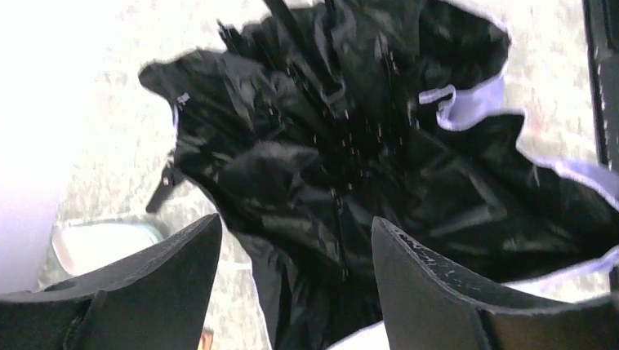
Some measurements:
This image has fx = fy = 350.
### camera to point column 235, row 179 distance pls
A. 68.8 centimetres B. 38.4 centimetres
B. 38.4 centimetres

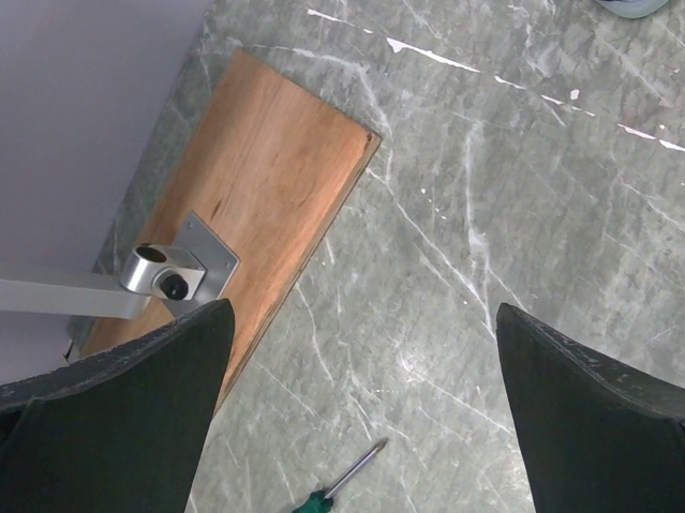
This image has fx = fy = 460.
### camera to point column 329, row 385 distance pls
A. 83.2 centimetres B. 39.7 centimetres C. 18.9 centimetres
B. 39.7 centimetres

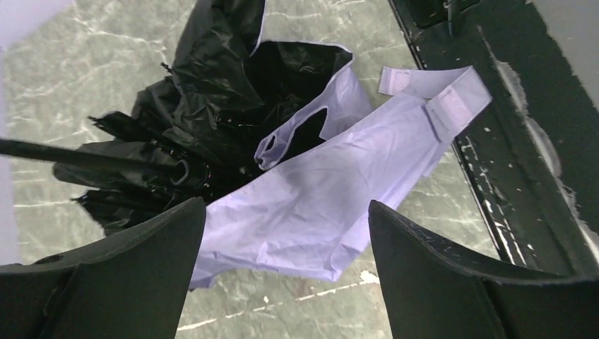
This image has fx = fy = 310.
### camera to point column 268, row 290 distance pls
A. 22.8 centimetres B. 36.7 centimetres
B. 36.7 centimetres

